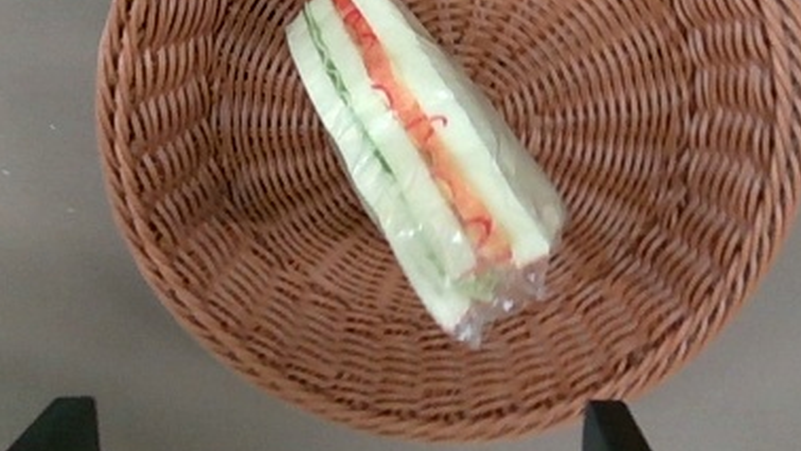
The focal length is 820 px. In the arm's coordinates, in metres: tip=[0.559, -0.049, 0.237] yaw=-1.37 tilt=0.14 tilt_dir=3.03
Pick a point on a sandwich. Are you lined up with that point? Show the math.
Sandwich: pixel (422, 145)
Spot straight below the gripper: (388, 178)
Gap right in the image ≈ 0.012 m
Gap up in the image ≈ 0.012 m
Image right, in the arm's axes = (cos(yaw), sin(yaw)) = (cos(-1.37), sin(-1.37)) = (0.199, -0.980)
Image up, in the arm's axes = (-sin(yaw), cos(yaw)) = (0.980, 0.199)
Move = gap right · image right + gap up · image up = 0.012 · (0.199, -0.980) + 0.012 · (0.980, 0.199) = (0.014, -0.009) m
New position = tip + move = (0.559, -0.049) + (0.014, -0.009) = (0.573, -0.058) m
Length of the move = √(0.014² + (-0.009)²) = 0.017 m
Lined up (within 0.02 m)? 0.017 < 0.02, so yes
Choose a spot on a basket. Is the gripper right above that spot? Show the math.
Basket: pixel (657, 53)
Spot straight below the gripper: (388, 178)
Gap right in the image ≈ 0.115 m
Gap up in the image ≈ 0.029 m
Image right, in the arm's axes = (cos(yaw), sin(yaw)) = (cos(-1.37), sin(-1.37)) = (0.199, -0.980)
Image up, in the arm's axes = (-sin(yaw), cos(yaw)) = (0.980, 0.199)
Move = gap right · image right + gap up · image up = 0.115 · (0.199, -0.980) + 0.029 · (0.980, 0.199) = (0.051, -0.107) m
New position = tip + move = (0.559, -0.049) + (0.051, -0.107) = (0.610, -0.156) m
Length of the move = √(0.051² + (-0.107)²) = 0.119 m
Lined up (within 0.02 m)? 0.119 ≥ 0.02, so no
